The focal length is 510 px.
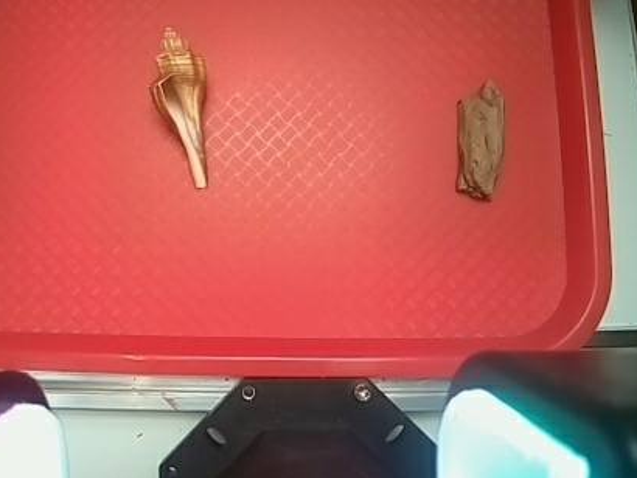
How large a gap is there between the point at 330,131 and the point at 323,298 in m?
0.098

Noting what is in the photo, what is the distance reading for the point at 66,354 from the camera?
0.265 m

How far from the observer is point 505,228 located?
31.9cm

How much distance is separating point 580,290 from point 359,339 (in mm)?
129

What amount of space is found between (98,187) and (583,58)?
297 mm

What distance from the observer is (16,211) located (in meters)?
0.275

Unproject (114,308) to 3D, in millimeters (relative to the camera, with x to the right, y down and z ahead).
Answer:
(-115, 40, 281)

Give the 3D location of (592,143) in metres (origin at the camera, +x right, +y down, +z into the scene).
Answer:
(0.159, -0.055, 0.314)

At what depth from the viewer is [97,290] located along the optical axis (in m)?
0.280

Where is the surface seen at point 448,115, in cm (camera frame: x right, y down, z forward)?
(7.8, -7.4, 31.7)

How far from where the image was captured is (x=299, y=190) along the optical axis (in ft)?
0.987

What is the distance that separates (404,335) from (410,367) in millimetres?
21

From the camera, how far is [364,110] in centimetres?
31.0

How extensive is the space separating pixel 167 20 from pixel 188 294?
0.165m

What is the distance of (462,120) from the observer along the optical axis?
315mm

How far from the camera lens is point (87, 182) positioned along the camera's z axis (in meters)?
0.283

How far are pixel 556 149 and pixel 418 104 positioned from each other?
0.089 metres

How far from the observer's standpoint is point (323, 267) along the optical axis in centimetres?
30.1
